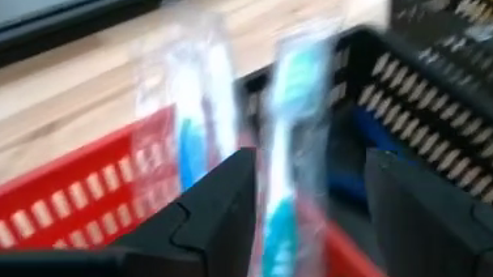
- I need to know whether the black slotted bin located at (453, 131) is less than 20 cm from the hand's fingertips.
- yes
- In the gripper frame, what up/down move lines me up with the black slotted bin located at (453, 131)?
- down by 4.0 cm
